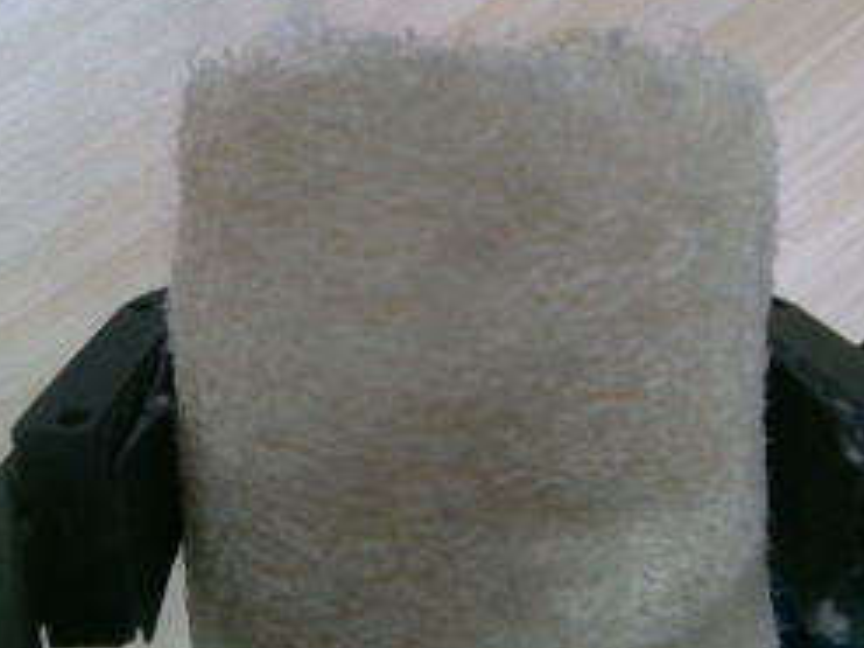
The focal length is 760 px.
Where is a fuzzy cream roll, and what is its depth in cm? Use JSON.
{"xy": [477, 222], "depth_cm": 6.1}
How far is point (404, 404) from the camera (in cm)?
6.4
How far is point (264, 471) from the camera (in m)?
0.07
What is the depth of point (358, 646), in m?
0.07
